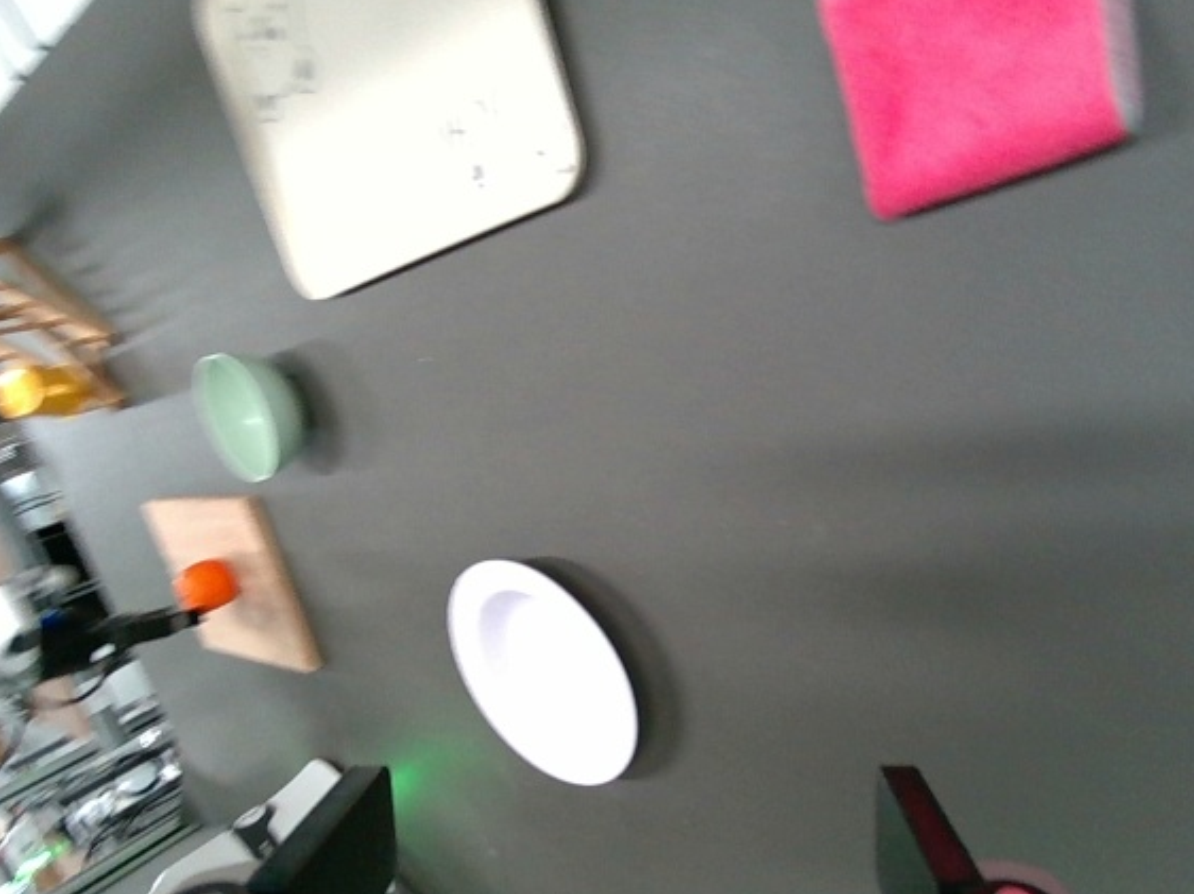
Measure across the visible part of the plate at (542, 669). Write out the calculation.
Actual size ~ 22.1 cm
Edges: (469, 567), (617, 777)
Size in pixels = sqrt((617 - 469)**2 + (777 - 567)**2) = 257 px
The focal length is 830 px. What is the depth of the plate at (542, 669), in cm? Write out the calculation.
Distance = focal length * actual size / size in pixels = 830 * 22.1 / 257 = 71.4 cm
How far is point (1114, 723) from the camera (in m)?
0.454
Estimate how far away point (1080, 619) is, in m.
0.444
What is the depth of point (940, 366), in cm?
44.2
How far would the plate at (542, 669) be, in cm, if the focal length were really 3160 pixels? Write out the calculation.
Distance = focal length * actual size / size in pixels = 3160 * 22.1 / 257 = 271.7 cm
